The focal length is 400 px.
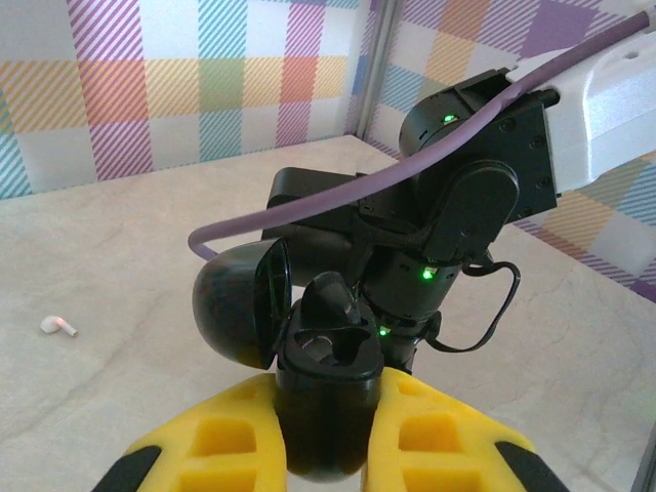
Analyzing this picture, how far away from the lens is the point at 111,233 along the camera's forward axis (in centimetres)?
51.0

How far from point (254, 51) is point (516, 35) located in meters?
0.463

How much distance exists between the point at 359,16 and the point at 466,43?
225 millimetres

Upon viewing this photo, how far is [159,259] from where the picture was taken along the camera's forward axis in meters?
0.487

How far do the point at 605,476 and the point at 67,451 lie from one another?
45.7 cm

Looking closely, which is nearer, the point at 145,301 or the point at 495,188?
the point at 495,188

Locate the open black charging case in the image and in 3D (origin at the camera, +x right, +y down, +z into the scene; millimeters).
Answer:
[326,411], at (1, 28, 69)

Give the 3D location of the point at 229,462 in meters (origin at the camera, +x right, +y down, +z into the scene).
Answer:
(-0.013, 0.031, 0.057)

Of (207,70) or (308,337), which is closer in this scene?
(308,337)

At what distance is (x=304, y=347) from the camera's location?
0.081 metres

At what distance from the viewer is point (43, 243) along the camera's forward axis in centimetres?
47.4

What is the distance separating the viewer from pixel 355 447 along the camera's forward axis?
0.073 m

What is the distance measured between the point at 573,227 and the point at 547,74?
65.5 cm

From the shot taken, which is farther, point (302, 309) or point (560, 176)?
point (560, 176)

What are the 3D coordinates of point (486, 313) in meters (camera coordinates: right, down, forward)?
(0.212, 0.085, 0.517)

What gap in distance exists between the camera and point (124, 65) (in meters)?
0.563

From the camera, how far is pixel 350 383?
6.8cm

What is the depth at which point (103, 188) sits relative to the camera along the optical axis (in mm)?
589
